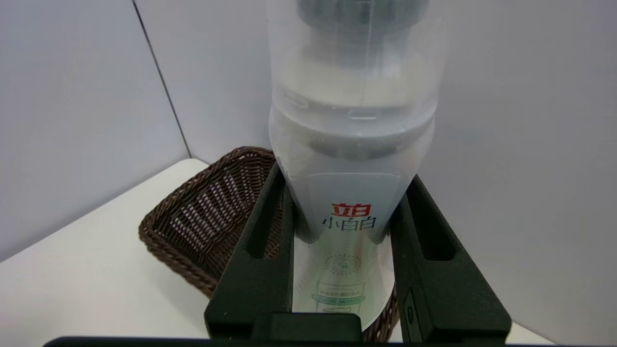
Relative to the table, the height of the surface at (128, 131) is 106 mm.
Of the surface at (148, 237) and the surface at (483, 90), the surface at (148, 237) is lower.
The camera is 352 mm above the table.
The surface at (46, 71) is 233 mm above the table.
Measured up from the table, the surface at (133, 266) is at 0 mm.
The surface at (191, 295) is 0 mm above the table.
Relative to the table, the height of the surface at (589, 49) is 286 mm.
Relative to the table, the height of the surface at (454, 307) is 291 mm.
